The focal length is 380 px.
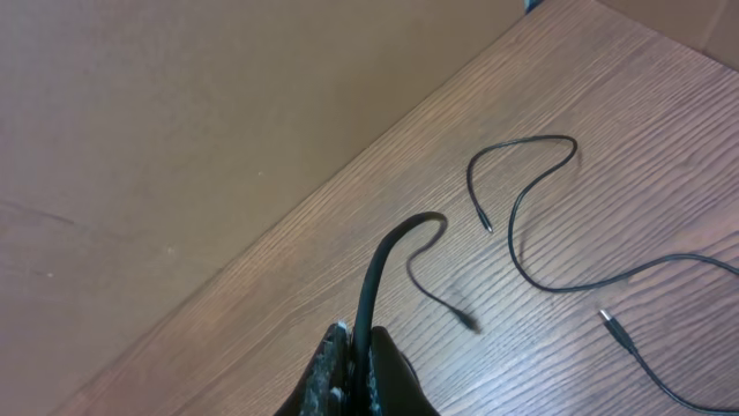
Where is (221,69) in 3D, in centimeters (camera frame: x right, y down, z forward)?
(-16.5, -15.5, 42.5)

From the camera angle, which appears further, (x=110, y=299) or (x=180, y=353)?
(x=180, y=353)

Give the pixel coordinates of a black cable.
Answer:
(371, 283)

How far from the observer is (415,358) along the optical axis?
0.476 meters

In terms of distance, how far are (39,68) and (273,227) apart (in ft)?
1.245

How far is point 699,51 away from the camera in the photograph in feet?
1.503

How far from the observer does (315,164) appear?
604 millimetres

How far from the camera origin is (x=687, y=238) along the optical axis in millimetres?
397

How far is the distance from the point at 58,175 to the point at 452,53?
542mm

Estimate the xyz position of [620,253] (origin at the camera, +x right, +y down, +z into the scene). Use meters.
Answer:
(0.287, 0.053, 0.419)

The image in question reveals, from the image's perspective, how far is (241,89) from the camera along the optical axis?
45.4cm

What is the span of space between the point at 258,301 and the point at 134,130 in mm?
320

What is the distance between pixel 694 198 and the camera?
408mm

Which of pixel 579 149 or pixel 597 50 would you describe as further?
pixel 597 50

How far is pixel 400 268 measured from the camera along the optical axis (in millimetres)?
528

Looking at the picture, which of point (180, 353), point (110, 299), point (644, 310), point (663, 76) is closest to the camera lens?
point (644, 310)

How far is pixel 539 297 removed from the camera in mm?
439

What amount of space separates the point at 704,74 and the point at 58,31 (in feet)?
2.272
